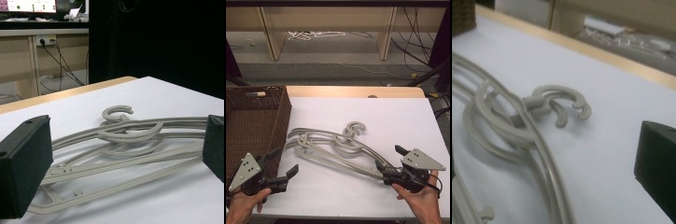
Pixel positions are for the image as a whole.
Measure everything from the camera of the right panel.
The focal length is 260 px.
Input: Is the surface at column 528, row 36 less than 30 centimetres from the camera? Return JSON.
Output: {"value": false}
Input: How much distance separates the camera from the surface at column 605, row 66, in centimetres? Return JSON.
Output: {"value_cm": 46.0}
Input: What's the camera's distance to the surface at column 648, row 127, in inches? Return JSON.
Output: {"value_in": 4.0}
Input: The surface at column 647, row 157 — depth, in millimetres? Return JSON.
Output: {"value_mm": 103}
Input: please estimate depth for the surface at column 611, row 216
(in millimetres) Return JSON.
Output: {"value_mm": 240}
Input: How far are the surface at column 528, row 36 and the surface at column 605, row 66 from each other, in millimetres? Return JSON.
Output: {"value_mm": 164}
